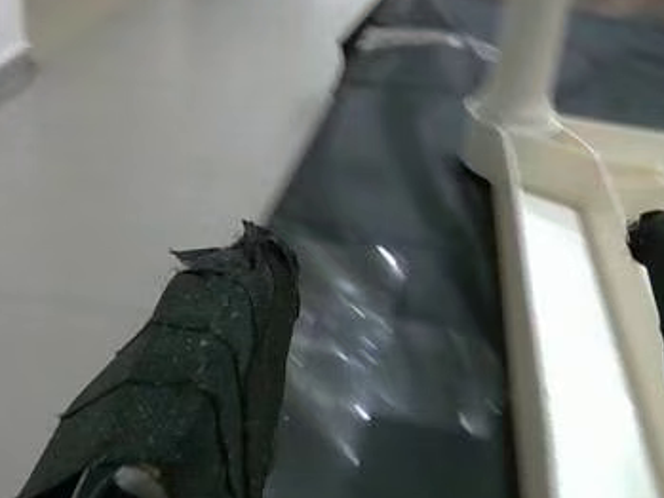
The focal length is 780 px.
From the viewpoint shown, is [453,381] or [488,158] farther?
[488,158]

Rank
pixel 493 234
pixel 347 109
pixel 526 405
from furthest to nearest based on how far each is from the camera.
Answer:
pixel 347 109, pixel 493 234, pixel 526 405

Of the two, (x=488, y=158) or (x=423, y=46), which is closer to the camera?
(x=488, y=158)

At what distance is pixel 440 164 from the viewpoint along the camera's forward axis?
457mm

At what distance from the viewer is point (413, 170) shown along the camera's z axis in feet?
1.46

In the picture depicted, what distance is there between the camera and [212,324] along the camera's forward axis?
78 millimetres

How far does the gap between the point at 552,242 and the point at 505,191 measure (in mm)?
39

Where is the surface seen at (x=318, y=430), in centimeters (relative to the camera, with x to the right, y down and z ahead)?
(-0.4, 6.2, 27.2)

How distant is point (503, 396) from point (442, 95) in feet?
1.01

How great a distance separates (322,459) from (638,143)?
286 mm

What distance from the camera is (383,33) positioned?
0.67 meters

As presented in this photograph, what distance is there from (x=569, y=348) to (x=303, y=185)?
0.576 feet

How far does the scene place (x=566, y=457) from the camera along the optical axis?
0.844ft

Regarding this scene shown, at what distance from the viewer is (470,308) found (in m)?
0.34

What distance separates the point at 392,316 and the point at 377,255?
0.05 metres

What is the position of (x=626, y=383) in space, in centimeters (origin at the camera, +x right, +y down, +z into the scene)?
(11.6, 5.3, 29.7)

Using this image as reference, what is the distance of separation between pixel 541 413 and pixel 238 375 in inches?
8.00

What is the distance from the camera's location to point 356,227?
0.39m

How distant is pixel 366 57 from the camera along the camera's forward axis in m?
0.61

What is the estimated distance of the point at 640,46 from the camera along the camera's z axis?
2.416 feet

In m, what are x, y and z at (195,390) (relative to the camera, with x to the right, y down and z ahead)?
(-0.012, 0.012, 0.070)

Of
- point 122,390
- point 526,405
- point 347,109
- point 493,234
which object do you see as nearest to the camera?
point 122,390

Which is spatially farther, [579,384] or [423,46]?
[423,46]
